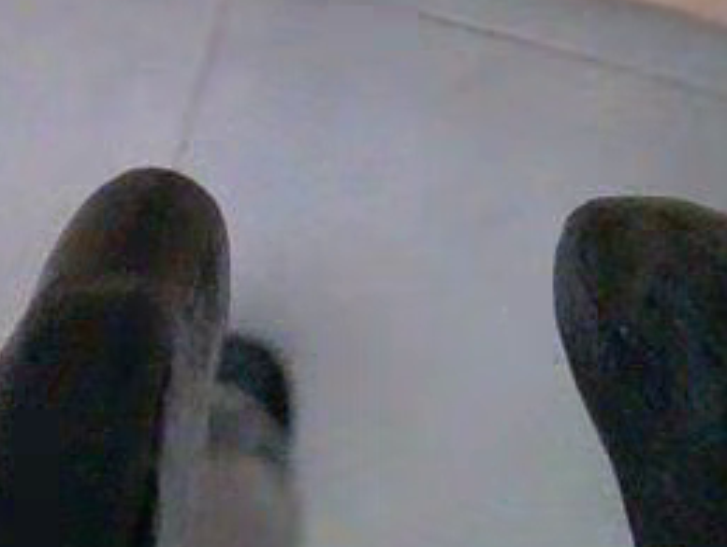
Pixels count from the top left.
camera depth of the spot at (133, 214): 9.7 centimeters
the spot at (32, 26) distance to camera: 63.5 centimeters
the spot at (102, 7) depth from viewpoint: 63.4 centimeters
camera-to-spot at (335, 178) distance: 64.6 centimeters
the spot at (475, 545) depth: 65.9 centimeters
